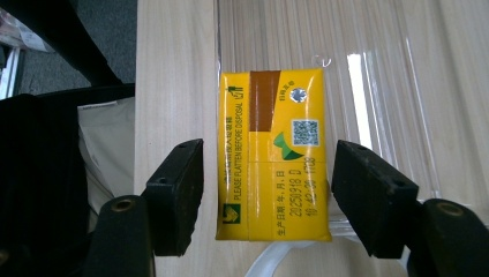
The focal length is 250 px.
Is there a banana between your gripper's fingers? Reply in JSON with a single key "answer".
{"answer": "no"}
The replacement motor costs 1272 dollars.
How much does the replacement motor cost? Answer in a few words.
1272 dollars
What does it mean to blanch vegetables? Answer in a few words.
Boil briefly, then cool quickly
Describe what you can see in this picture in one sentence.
A yellow drink carton with printed text and a QR code sits between two black gripper fingers, above a light wood-grain surface with a clear plastic item on it.
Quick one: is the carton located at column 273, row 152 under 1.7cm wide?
No
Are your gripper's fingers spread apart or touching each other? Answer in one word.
Apart
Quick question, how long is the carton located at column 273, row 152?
6.2cm
